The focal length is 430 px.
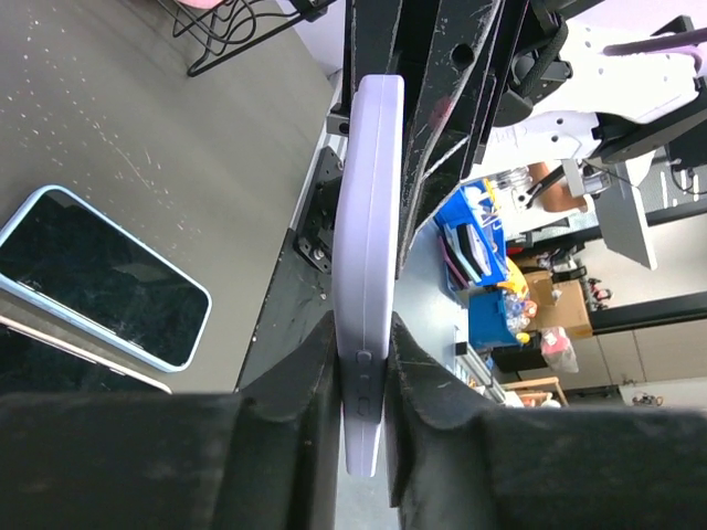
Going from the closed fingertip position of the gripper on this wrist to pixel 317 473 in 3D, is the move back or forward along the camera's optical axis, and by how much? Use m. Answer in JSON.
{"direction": "back", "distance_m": 0.084}

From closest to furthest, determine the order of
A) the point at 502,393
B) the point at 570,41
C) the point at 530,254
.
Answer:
the point at 570,41 → the point at 502,393 → the point at 530,254

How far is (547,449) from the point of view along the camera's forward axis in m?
0.031

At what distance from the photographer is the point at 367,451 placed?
12.5cm

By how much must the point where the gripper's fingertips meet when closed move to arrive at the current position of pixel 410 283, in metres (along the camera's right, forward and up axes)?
(0.091, 0.632, -0.012)

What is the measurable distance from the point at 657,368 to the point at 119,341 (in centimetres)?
493.9

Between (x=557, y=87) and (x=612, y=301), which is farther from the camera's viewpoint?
(x=612, y=301)

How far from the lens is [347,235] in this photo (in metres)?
0.086

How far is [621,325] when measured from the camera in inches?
160.14

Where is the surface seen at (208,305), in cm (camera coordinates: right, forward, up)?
(-13.0, 37.0, -3.4)

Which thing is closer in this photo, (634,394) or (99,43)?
(99,43)

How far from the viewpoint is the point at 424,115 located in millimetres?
152

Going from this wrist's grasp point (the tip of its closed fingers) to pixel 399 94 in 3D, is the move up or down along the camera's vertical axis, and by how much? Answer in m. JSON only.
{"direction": "up", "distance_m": 0.062}

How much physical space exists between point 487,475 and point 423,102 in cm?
14.2

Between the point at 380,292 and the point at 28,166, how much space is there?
30.2 cm

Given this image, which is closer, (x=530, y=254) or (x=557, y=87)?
(x=557, y=87)

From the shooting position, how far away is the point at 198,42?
0.454 m

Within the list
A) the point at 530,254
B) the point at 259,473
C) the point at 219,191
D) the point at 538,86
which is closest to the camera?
the point at 259,473

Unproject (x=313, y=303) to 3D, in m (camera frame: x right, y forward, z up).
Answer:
(-0.055, 0.513, -0.044)

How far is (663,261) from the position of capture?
425.5cm

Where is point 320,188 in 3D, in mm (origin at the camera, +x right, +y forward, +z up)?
(-51, 577, 103)

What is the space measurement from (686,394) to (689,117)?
15.553 feet

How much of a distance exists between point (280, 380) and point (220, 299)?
331 mm

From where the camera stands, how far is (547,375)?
421.4 cm

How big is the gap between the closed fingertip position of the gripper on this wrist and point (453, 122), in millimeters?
98

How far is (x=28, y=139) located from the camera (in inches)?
11.24

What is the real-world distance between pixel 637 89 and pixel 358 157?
1.244 feet
